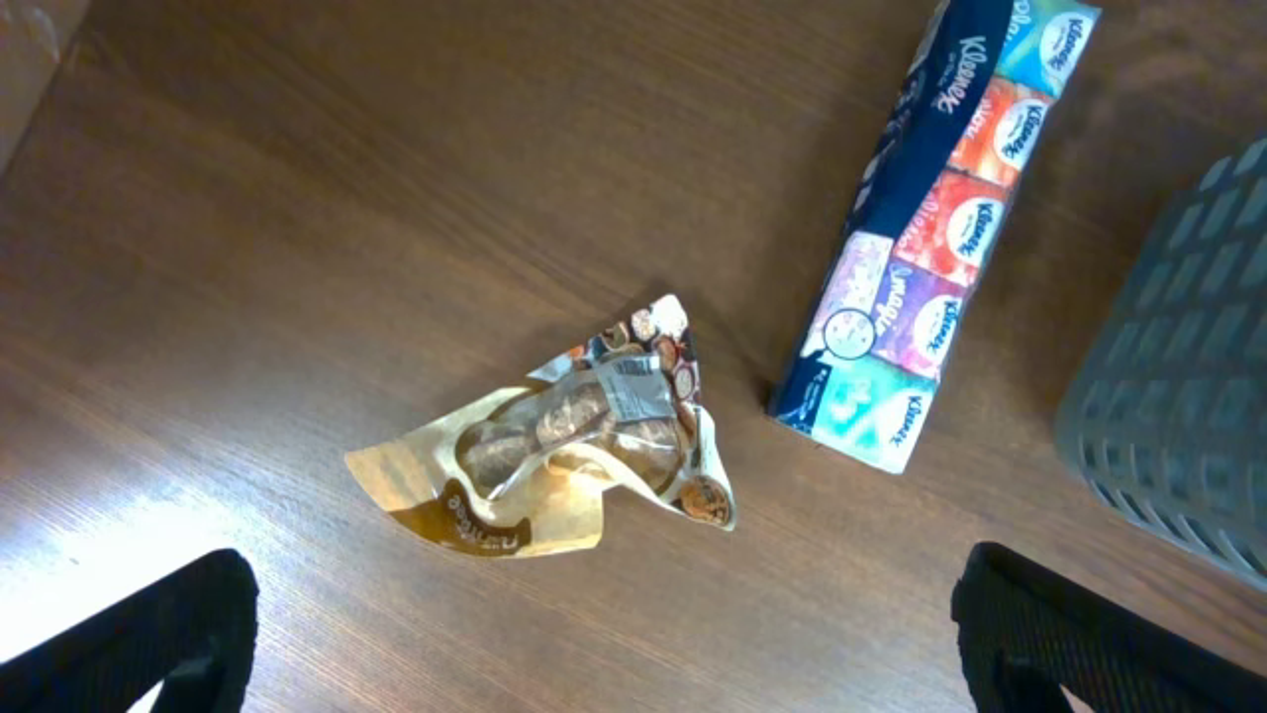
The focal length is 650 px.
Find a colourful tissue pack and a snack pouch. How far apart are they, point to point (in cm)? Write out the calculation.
Colourful tissue pack: pixel (1000, 48), depth ~ 33.3 cm
Snack pouch: pixel (495, 478), depth ~ 36.0 cm
Offset across the image ~ 35.3 cm
Depth offset = 36.0 - 33.3 = 2.7 cm
Total distance = sqrt(offset across the image**2 + depth offset**2) = sqrt(35.3**2 + 2.7**2) = 35.4 cm
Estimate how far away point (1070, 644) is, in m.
0.069
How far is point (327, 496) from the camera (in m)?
0.409
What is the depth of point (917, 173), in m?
0.338
